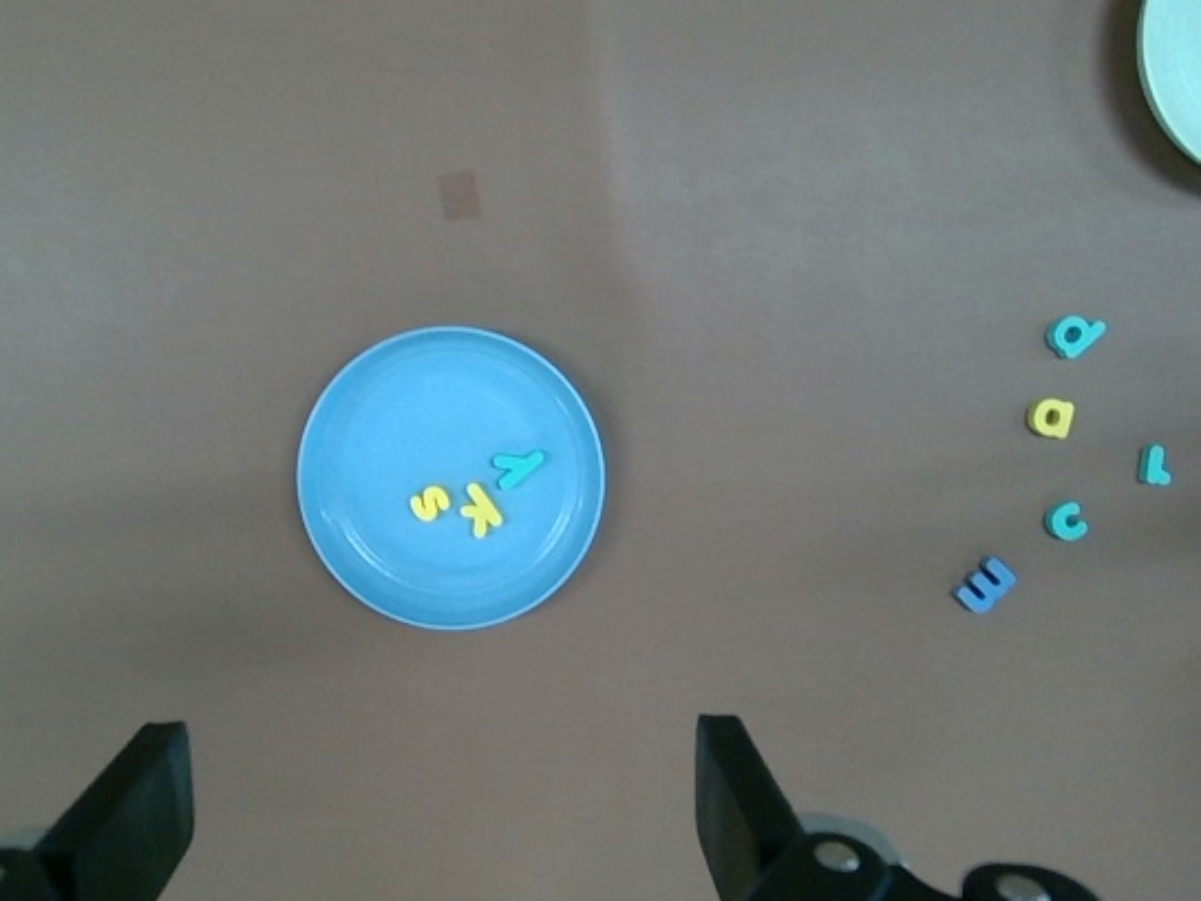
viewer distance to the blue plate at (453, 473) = 56.8 cm
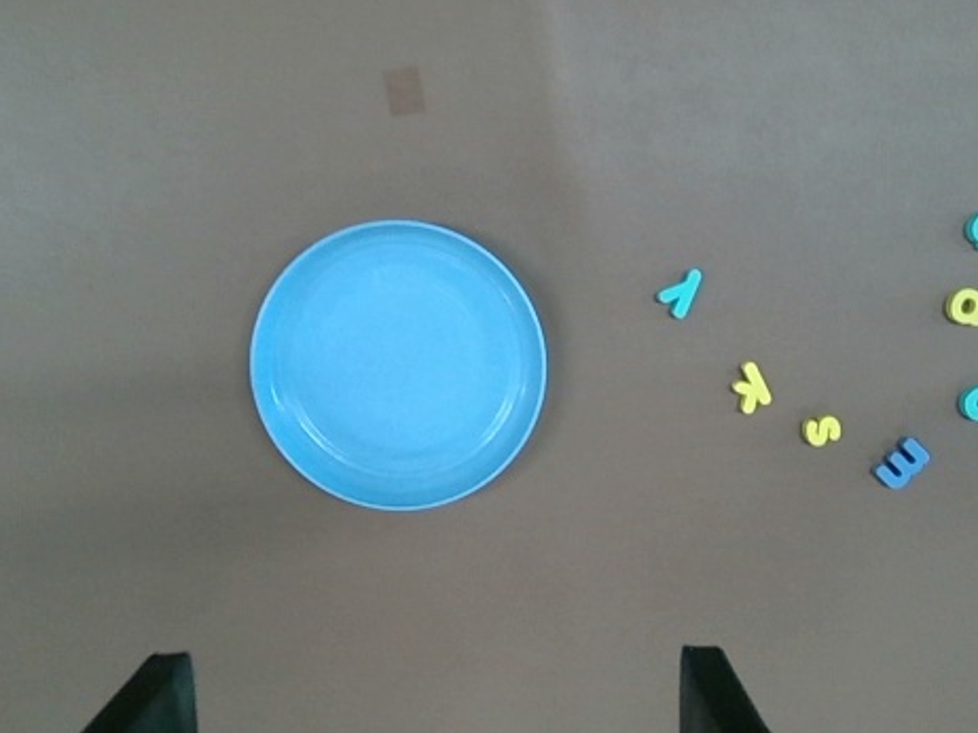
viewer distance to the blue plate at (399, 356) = 56.7 cm
